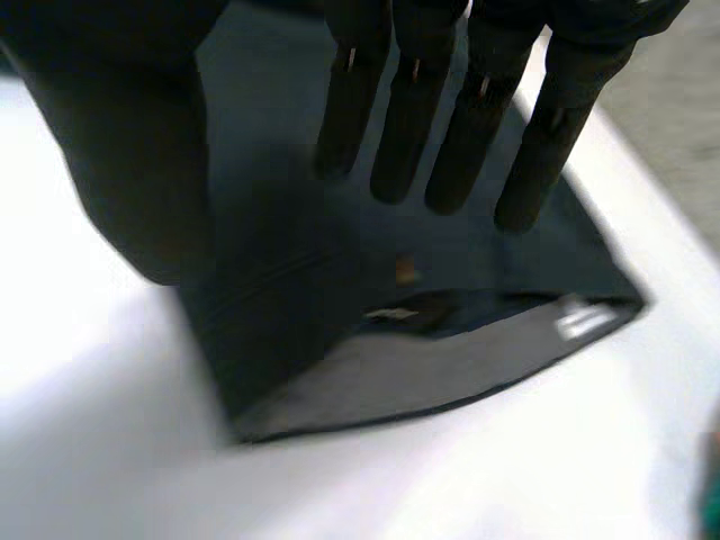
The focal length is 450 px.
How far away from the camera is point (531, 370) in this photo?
0.941ft

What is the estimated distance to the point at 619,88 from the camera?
641 mm

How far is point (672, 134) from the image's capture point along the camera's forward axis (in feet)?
2.00

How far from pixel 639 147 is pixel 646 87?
3.26 inches

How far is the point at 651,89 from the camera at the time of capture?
0.61m

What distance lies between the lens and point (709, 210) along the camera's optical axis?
59.9 cm

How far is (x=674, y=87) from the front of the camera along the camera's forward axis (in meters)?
0.59

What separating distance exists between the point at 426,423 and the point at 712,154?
23.71 inches

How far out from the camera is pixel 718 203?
1.934 feet

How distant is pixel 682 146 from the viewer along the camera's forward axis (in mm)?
603

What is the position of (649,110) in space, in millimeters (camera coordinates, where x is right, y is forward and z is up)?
(415, 620, 220)

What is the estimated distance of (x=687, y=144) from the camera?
0.60 meters

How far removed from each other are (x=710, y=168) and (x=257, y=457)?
68.5 cm

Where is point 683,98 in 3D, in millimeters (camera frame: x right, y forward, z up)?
(439, 589, 225)

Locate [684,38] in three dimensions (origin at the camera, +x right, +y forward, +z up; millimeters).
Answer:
(429, 574, 297)
